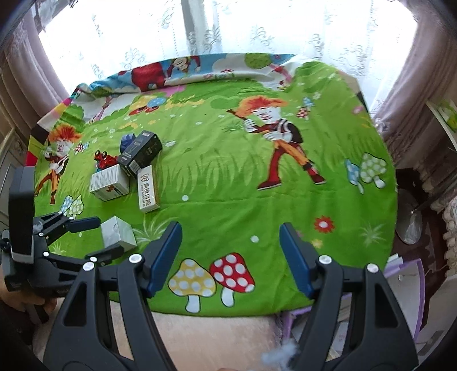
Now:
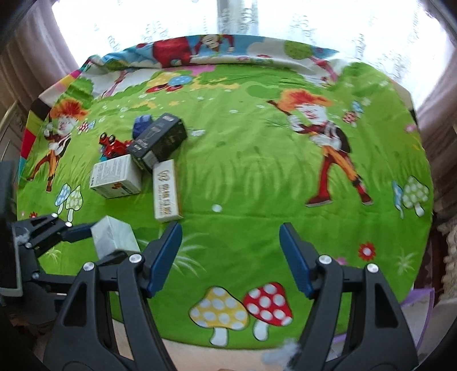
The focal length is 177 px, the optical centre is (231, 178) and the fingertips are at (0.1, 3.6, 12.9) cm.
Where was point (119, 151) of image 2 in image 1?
[111, 163]
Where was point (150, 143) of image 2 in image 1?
[133, 154]
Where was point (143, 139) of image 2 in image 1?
[128, 152]
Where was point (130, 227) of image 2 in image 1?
[129, 225]
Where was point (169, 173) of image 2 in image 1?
[149, 175]
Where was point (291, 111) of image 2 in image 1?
[247, 116]
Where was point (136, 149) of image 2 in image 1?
[123, 160]
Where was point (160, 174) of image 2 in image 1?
[142, 177]
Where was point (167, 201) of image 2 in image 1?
[148, 195]
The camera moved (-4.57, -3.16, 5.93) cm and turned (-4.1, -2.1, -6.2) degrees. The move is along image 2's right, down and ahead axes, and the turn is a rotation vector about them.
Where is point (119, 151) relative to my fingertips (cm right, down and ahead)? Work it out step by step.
Match in image 1: (111, 163)
Lens distortion: too large to triangulate
Estimated depth ≈ 23.9 cm
Right of the camera ≈ -17.8 cm
Down from the camera ≈ -4.2 cm
From the fingertips = (right, down, depth) - fingertips = (-17.8, -4.2, 23.9) - (0.1, 3.6, 12.9) = (-17.9, -7.8, 11.0) cm
Is that point where the fingertips would close? no
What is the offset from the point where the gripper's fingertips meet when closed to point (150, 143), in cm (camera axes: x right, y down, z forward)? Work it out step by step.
Match in image 1: (133, 154)
Lens distortion: too large to triangulate
Estimated depth ≈ 20.9 cm
Right of the camera ≈ -10.4 cm
Down from the camera ≈ -4.5 cm
From the fingertips = (right, down, depth) - fingertips = (-10.4, -4.5, 20.9) - (0.1, 3.6, 12.9) = (-10.5, -8.1, 8.0) cm
Is that point where the fingertips would close? no
